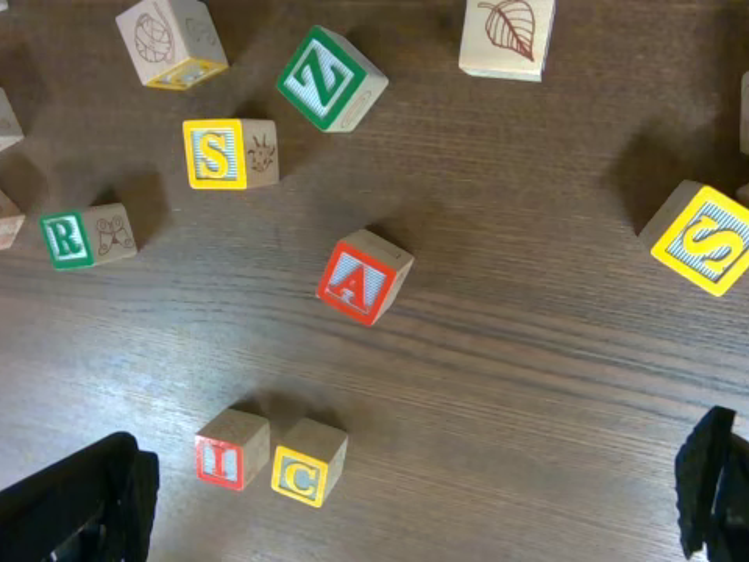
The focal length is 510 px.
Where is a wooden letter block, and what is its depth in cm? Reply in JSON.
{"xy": [311, 451], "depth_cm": 26.3}
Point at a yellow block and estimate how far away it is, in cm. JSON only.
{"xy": [717, 236], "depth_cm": 17.8}
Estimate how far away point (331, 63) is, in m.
0.203
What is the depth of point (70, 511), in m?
0.071
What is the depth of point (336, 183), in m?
0.248
